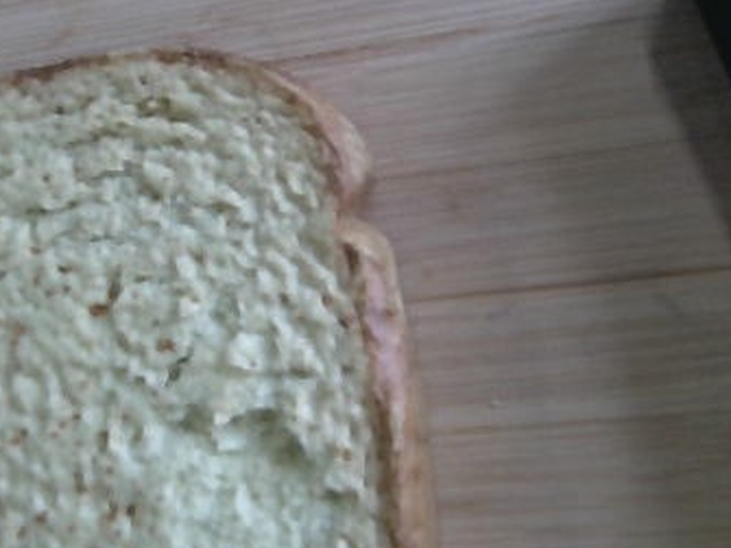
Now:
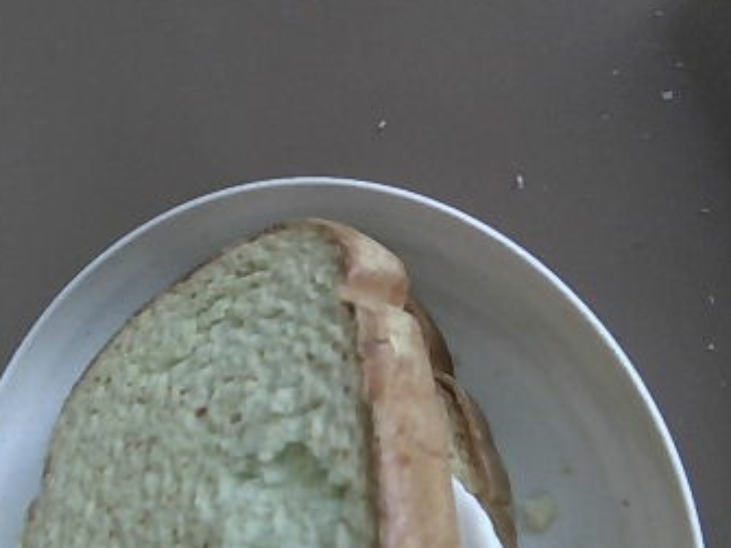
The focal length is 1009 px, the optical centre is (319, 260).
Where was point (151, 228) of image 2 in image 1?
out of view
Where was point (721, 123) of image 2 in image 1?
out of view
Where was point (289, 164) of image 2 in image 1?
out of view
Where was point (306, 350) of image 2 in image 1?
moved
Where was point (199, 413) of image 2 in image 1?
moved
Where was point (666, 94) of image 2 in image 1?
out of view
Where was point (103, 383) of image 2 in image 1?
moved
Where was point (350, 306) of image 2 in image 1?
moved
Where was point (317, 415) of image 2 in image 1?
moved
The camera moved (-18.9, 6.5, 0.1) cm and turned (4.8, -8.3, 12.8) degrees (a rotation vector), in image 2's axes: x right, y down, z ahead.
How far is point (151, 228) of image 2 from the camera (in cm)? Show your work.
Match in image 1: out of view, so can't triangulate
Depth by eye ≈ 27.8 cm
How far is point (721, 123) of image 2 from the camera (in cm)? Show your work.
Match in image 1: out of view, so can't triangulate
Depth by eye ≈ 24.7 cm
